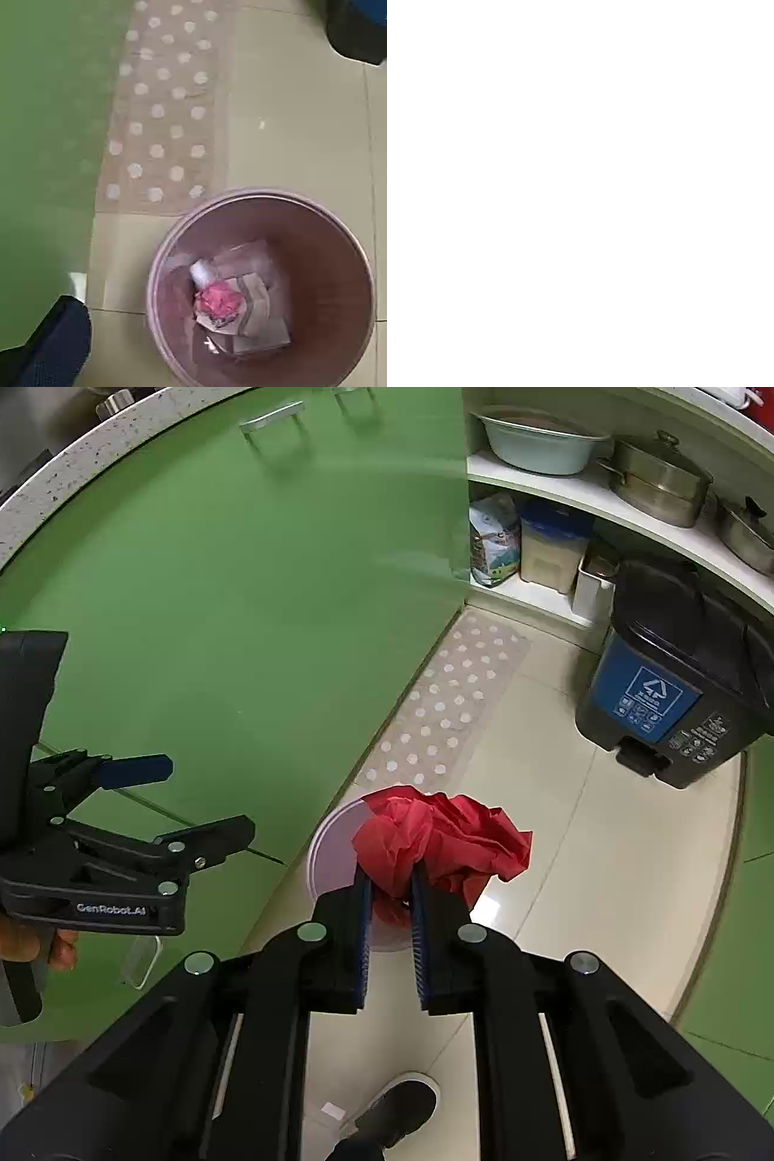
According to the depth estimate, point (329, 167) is 74.8 centimetres from the camera.
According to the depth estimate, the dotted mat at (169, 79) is 78.3 centimetres from the camera.
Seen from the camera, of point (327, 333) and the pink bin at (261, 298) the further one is the pink bin at (261, 298).
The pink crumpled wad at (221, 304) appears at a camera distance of 55.8 centimetres.
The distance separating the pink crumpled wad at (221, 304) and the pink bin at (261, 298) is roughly 5.3 centimetres.
